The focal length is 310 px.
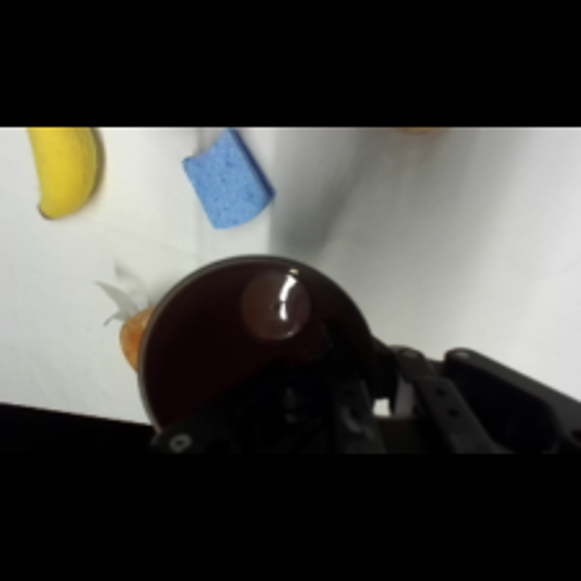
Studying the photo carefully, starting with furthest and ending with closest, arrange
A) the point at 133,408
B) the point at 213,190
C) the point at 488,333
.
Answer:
the point at 133,408 → the point at 488,333 → the point at 213,190

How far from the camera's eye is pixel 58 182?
0.978 feet

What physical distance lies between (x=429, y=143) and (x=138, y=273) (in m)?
0.337

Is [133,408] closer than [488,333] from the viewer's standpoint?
No

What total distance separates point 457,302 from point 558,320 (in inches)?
4.19

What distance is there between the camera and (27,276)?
1.281 ft

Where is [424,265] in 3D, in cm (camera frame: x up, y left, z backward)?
(3.0, -13.8, -32.8)

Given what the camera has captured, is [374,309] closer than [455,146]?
No

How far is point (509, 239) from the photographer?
0.308 metres

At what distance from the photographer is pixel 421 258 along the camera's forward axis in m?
0.325

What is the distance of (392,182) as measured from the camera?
302 millimetres

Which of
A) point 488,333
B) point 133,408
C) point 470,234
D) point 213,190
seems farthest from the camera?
point 133,408

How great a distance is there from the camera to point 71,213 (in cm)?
35.2

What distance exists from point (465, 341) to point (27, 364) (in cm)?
58.1

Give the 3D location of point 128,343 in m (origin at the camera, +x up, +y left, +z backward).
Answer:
(-0.049, 0.163, -0.313)

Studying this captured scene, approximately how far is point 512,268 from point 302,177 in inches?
9.11

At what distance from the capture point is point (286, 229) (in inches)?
13.00

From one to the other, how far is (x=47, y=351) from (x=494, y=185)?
0.573 metres

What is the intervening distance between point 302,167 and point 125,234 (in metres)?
0.211

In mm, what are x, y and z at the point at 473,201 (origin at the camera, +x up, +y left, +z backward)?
(89, -173, -299)

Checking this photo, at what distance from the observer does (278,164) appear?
1.007 feet

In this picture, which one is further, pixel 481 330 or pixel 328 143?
pixel 481 330

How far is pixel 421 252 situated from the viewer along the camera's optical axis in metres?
0.323
